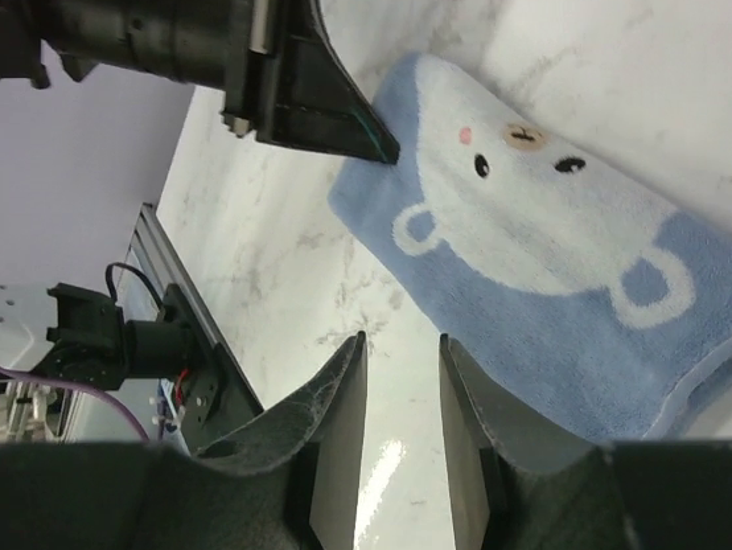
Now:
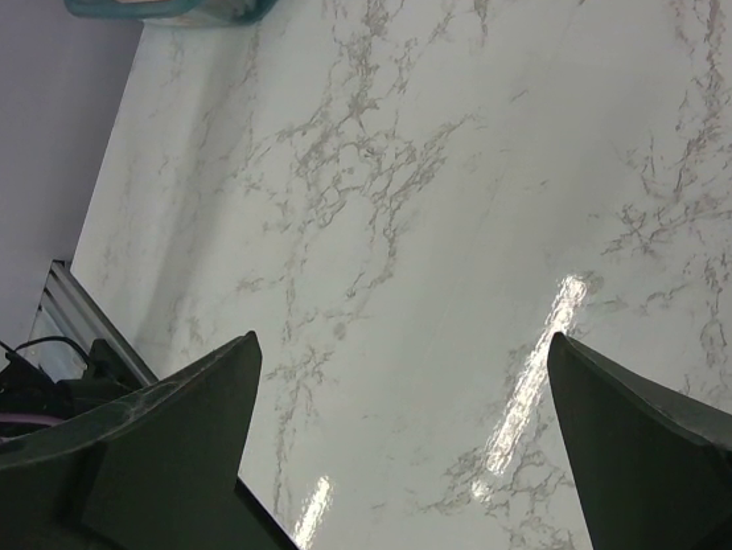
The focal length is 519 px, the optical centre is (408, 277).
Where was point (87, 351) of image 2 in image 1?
[161, 293]
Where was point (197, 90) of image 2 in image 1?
hidden
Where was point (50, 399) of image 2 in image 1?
[116, 339]
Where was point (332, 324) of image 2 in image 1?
[388, 291]
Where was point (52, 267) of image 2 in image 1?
[141, 210]
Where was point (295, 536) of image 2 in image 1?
hidden
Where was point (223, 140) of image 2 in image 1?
hidden
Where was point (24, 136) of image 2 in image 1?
[119, 79]
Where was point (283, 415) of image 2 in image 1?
hidden
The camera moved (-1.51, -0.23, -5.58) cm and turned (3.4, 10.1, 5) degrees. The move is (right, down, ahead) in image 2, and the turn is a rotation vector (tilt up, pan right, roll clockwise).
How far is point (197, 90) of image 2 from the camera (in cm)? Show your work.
Same point in image 1: hidden, so can't triangulate
Depth ≈ 56.5 cm
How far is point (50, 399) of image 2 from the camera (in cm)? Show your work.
Same point in image 1: (116, 339)
Lens distortion: small
With the camera's turn undone = (116, 339) rotated by (-3.4, -10.1, -5) degrees = (-14, 414)
Disparity in x = -14 − 50 = -64 px
Pixels from centre = -14 − 408 = -422 px
Depth = (focal length × move right − pixels from centre × move ahead) / disparity = (519 × (-1.51) − (-422) × (-5.58)) / (-64) = (-783.69 − 2354.76) / (-64) = -3138.45 / (-64) = 49.0 cm
